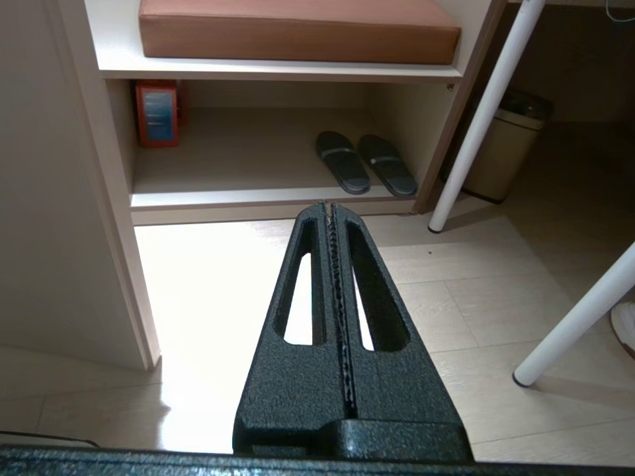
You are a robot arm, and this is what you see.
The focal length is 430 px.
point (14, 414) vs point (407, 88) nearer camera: point (14, 414)
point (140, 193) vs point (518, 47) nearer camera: point (518, 47)
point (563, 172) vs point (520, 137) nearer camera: point (520, 137)
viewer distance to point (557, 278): 119.3 cm
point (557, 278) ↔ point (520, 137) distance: 41.0 cm
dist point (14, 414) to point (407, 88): 124.4 cm
